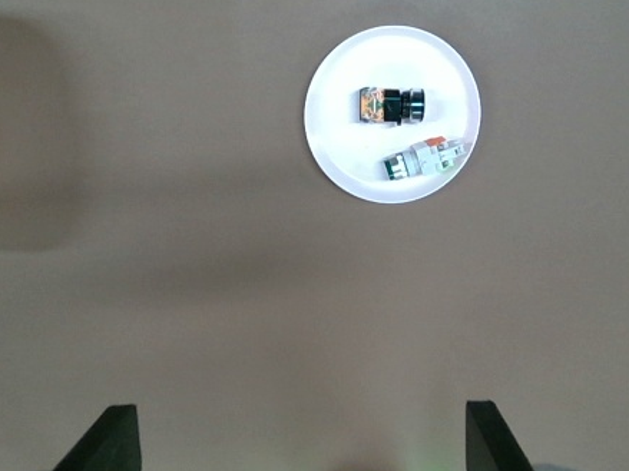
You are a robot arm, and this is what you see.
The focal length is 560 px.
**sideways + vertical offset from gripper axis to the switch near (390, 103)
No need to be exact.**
Right by 3 inches, then up by 5 inches.

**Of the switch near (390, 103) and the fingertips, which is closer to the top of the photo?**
The switch near (390, 103).

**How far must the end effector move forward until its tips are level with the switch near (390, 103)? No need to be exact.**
~17 inches.

